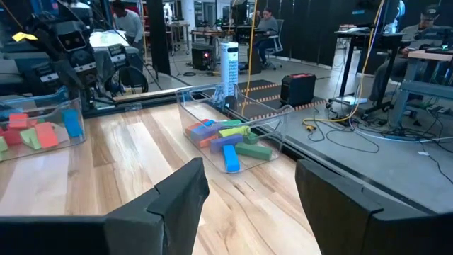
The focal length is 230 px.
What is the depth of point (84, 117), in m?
0.656
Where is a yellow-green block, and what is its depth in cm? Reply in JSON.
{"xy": [29, 135], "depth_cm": 49.8}
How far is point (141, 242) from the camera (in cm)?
4.7
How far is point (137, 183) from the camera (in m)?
0.405
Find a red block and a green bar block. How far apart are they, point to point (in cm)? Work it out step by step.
Red block: pixel (47, 139), depth ≈ 49.9 cm
Green bar block: pixel (257, 151), depth ≈ 48.1 cm
Gap in the image plane ≈ 45.9 cm
Depth gap = 49.9 - 48.1 = 1.8 cm
Total distance = √(gap in the image plane² + depth gap²) = √(45.9² + 1.8²) = 45.9 cm
